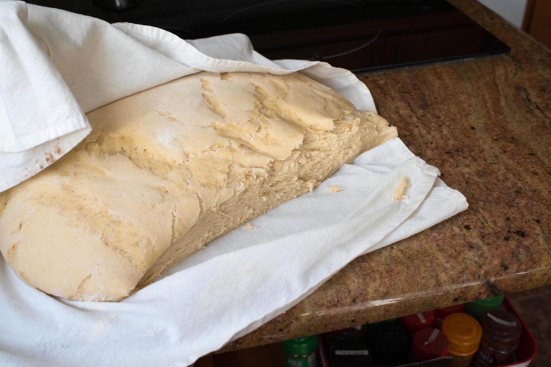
1. How far would I have to move to get from the yellow jar lid located at x=461, y=333 to the brown jar lid located at x=501, y=330 in a straight line?
5.0 cm.
2. How far is the red jar lid located at x=429, y=344 from me, looking through this camera?
79.6 cm.
3. So how far is the green jar lid located at x=487, y=304 from the red jar lid located at x=429, y=344?
10.5 cm.
4. What's the distance from my viewpoint to the green jar lid located at x=487, y=304?
85.9 cm.
5. Based on this photo, what's the distance between the spot at pixel x=242, y=89 and the spot at pixel x=412, y=26?
36.1 cm.
6. Which is nearer to the camera, would you say: the brown jar lid located at x=501, y=330 or the spot at pixel x=412, y=26?
The brown jar lid located at x=501, y=330.
